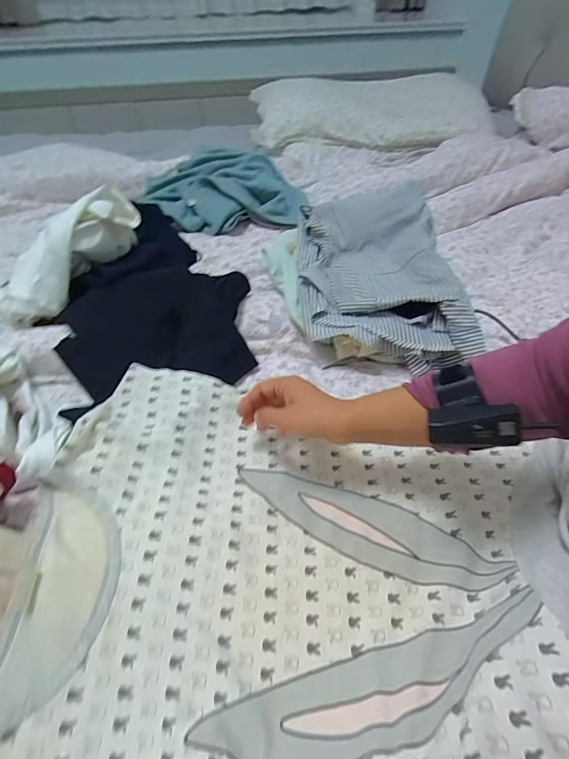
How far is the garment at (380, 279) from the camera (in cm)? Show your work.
Edge pixels: (410, 184), (412, 374)
True span ≈ 29.7 cm
Apparent span = sqrt((412 - 410)^2 + (374 - 184)^2) = 190 px
Focal length ≈ 400 px
Distance from the camera = focal length * true span / apparent span = 400 * 29.7 / 190 = 62.5 cm
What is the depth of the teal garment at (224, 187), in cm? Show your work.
Edge pixels: (144, 202), (293, 186)
True span ≈ 34.1 cm
Apparent span = sqrt((293 - 144)^2 + (202 - 186)^2) = 150 px
Distance from the camera = focal length * true span / apparent span = 400 * 34.1 / 150 = 90.9 cm
